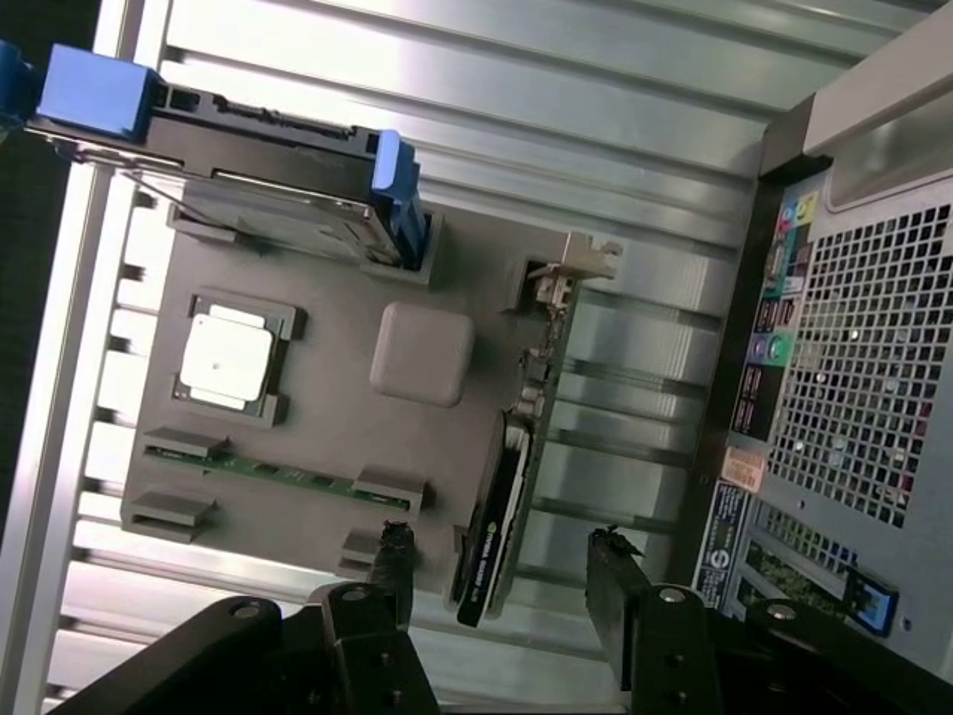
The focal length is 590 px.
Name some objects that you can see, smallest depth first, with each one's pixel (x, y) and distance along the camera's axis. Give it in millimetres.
green RAM stick: [227, 462]; 300 mm
gray motherboard mockup: [297, 405]; 317 mm

